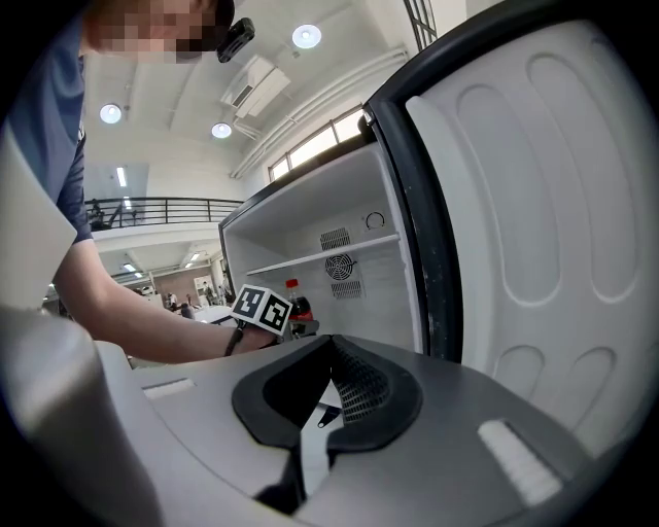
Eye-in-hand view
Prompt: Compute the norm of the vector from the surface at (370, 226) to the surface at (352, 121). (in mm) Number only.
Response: 4058

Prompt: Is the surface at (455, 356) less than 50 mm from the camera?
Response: No

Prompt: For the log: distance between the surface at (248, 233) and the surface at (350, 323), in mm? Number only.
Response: 377

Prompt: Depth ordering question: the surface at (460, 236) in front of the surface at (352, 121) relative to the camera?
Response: Yes

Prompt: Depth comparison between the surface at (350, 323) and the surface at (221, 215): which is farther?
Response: surface at (221, 215)

